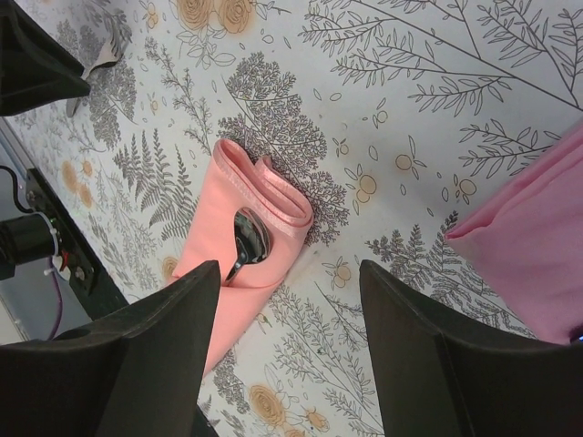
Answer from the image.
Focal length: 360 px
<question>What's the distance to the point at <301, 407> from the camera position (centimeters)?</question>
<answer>28.6 cm</answer>
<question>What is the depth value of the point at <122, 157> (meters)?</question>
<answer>0.355 m</answer>
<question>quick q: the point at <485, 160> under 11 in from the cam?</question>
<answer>yes</answer>
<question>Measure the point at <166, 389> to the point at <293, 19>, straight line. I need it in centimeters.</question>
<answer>19.9 cm</answer>
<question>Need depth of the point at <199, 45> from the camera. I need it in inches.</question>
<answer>10.0 in</answer>
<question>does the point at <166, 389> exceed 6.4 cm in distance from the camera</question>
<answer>yes</answer>
